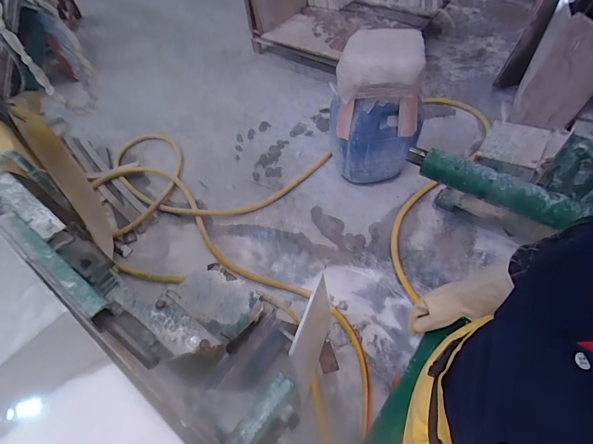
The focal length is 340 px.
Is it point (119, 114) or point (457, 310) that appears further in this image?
point (119, 114)

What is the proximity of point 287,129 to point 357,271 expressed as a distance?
39.40 inches

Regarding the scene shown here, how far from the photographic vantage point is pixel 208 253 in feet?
5.00

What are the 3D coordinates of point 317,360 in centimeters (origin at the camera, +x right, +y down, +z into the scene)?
(7.0, 47.1, 115.2)

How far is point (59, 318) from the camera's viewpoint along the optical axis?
591mm

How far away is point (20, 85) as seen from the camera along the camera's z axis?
36.54 inches

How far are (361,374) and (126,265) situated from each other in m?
1.05

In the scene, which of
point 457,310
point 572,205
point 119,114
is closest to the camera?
point 457,310

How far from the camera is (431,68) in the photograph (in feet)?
7.57

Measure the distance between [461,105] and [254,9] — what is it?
1.48 metres

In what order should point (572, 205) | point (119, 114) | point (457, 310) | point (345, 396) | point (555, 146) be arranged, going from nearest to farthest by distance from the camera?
point (457, 310) < point (572, 205) < point (345, 396) < point (555, 146) < point (119, 114)

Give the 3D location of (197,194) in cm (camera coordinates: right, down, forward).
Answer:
(-51.1, -14.2, 173.9)

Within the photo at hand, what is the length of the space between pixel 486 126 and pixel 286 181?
1.22 metres

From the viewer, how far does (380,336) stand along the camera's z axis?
1285mm

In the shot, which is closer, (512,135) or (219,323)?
(219,323)

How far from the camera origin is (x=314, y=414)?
1029mm

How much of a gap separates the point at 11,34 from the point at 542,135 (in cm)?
176.2

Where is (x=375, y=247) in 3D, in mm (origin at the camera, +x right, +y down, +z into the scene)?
(367, 117, 1565)

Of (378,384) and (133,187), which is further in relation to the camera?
(133,187)

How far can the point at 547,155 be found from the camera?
1.27m

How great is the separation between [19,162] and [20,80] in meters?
0.22

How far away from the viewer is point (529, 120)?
5.072 feet

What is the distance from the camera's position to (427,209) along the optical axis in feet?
5.47
